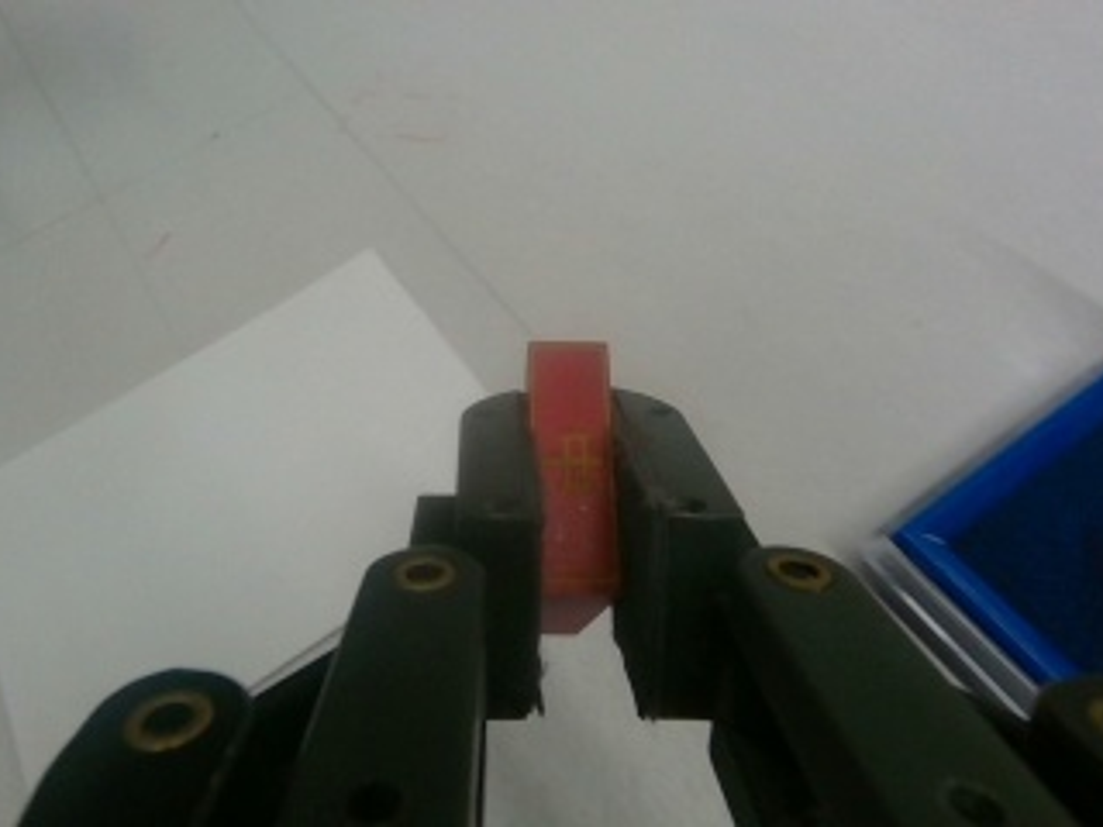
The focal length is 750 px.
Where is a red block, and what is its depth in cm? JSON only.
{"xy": [570, 484], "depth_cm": 9.3}
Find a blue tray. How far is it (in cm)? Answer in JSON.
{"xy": [1087, 528], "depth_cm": 16.2}
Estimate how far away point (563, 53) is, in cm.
28.9
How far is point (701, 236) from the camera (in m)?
0.24
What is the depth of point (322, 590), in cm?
19.4
